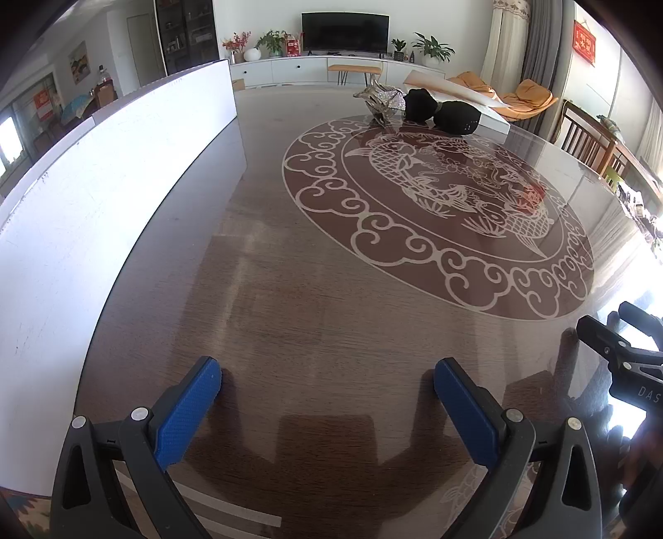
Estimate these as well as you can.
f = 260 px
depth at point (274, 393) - 111mm
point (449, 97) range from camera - 349mm
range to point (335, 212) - 177mm
